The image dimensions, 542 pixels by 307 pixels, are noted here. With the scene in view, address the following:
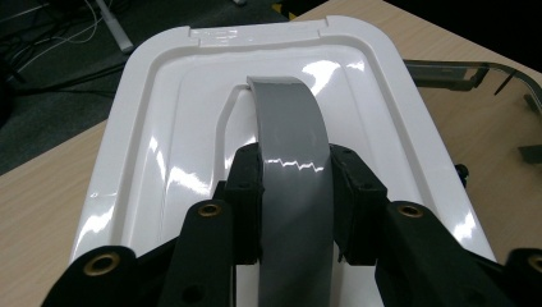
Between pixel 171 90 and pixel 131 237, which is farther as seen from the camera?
pixel 171 90

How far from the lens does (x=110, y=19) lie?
1.681 m

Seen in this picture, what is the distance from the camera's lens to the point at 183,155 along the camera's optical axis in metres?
0.149

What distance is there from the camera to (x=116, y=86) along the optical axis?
142.2 centimetres

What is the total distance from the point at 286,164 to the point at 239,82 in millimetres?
99

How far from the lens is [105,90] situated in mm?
1413

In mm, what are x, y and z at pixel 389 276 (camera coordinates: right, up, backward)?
(30, -32, -71)

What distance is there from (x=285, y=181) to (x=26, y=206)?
421mm

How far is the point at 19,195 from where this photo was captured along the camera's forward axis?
365 millimetres

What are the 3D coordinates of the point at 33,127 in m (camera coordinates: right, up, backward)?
(-1.128, 0.126, -1.307)

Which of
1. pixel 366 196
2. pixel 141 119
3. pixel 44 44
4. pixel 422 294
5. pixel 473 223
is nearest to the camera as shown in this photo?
pixel 422 294

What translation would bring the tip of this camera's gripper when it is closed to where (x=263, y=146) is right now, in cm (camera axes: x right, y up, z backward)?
(-1.2, 1.0, 2.0)

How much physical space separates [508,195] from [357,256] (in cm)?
33.4

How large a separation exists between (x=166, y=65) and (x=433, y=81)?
9.70 inches

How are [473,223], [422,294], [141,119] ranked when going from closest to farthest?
[422,294]
[473,223]
[141,119]

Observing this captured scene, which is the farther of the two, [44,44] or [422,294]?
[44,44]

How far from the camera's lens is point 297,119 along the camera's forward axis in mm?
102

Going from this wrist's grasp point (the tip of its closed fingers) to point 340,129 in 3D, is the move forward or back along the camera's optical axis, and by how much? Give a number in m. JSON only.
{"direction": "forward", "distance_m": 0.040}

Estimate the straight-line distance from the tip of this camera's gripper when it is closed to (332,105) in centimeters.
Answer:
6.8

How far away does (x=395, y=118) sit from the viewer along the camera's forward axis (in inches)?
5.81

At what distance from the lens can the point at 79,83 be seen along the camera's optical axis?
57.33 inches

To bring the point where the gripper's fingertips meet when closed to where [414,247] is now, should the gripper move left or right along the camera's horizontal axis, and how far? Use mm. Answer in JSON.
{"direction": "right", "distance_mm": 21}

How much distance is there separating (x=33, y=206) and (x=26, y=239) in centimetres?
4.4

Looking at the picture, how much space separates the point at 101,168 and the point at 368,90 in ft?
0.493

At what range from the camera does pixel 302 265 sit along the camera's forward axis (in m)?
0.086

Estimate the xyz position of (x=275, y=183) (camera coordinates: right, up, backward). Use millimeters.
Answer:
(1, -9, -88)
